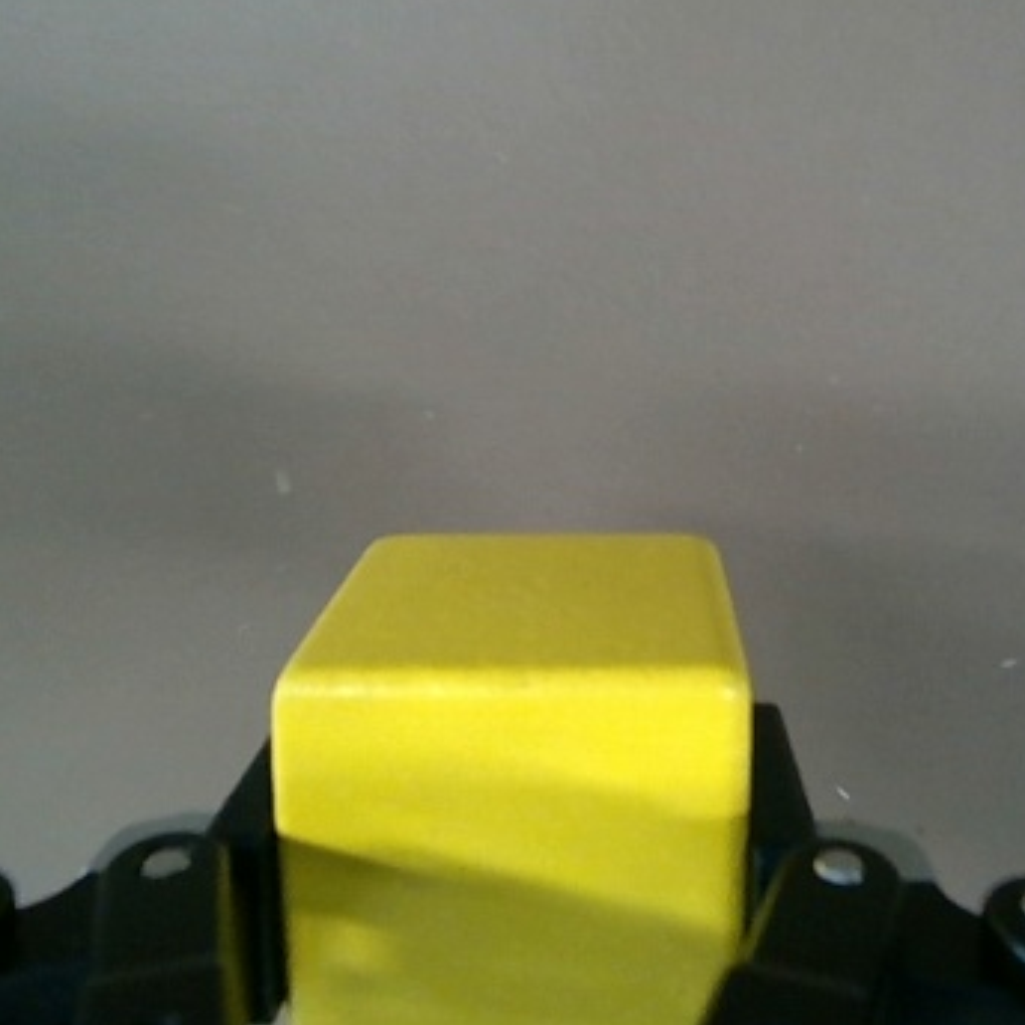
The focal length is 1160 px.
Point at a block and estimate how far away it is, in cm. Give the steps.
Position in the image: (513, 713)
Endpoints: (275, 797), (746, 797)
Size in the image = 746 − 275 = 471 px
True size ≈ 4.9 cm
Distance from the camera = focal length × true size / size in the image = 1160 × 4.9 / 471 = 12.1 cm
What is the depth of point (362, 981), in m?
0.120
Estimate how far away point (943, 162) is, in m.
0.273
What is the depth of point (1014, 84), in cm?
26.8
